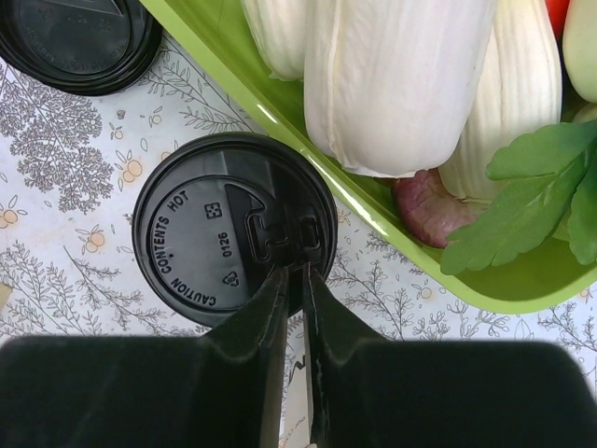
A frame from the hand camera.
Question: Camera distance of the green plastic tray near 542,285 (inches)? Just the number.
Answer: 8.5

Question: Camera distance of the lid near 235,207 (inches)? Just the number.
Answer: 5.9

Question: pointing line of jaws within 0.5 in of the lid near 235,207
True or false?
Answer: False

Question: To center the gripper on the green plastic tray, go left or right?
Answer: right

